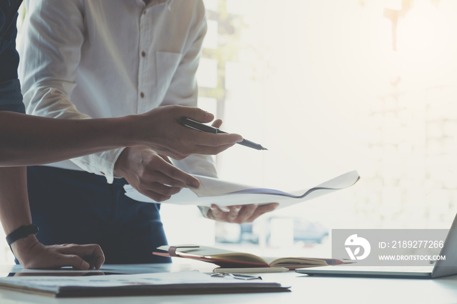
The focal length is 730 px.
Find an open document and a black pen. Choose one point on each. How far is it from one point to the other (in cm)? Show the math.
Open document: at (245, 192), depth ~ 90.6 cm
Black pen: at (215, 131), depth ~ 89.5 cm
Offset in the image plane ~ 8.4 cm
Depth offset = 90.6 - 89.5 = 1.1 cm
Distance = sqrt(offset in the image plane**2 + depth offset**2) = sqrt(8.4**2 + 1.1**2) = 8.5 cm
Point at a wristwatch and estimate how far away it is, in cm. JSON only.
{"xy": [21, 233], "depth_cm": 92.2}
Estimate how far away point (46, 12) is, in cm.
107.3
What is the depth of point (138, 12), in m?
1.18
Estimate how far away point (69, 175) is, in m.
1.09
